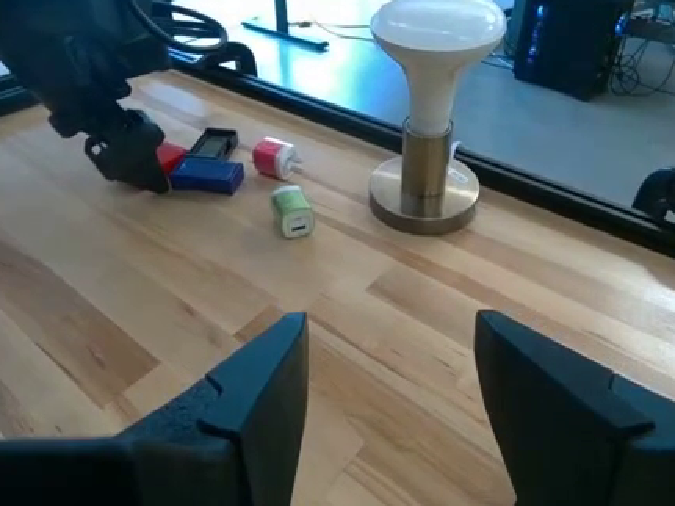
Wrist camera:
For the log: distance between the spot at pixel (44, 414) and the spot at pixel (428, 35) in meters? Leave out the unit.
0.34
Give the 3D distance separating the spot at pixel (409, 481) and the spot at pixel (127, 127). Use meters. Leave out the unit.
0.33
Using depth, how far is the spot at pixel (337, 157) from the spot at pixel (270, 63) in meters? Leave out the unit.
2.71
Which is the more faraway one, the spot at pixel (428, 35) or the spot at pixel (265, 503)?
spot at pixel (428, 35)
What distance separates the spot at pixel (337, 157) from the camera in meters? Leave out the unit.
0.53
